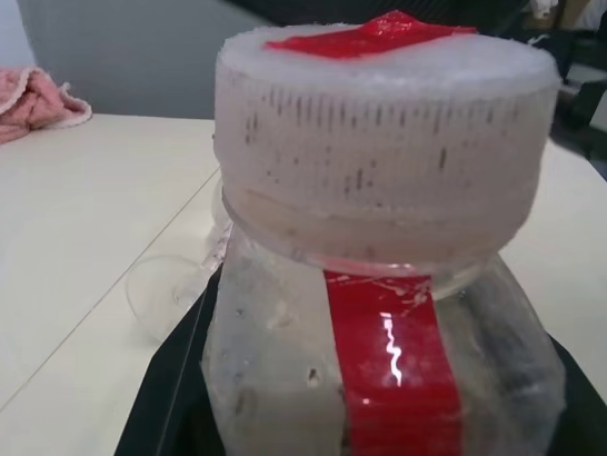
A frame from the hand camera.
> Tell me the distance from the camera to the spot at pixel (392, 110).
Roughly 6.0 cm
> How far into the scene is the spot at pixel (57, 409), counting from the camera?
Roughly 22.3 cm
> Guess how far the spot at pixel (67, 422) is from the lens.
Roughly 21.7 cm
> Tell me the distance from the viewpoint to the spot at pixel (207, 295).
Roughly 7.2 cm
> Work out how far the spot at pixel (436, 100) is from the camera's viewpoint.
Roughly 6.0 cm
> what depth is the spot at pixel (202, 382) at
Roughly 6.1 cm
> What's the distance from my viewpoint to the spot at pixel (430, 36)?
Roughly 6.7 cm
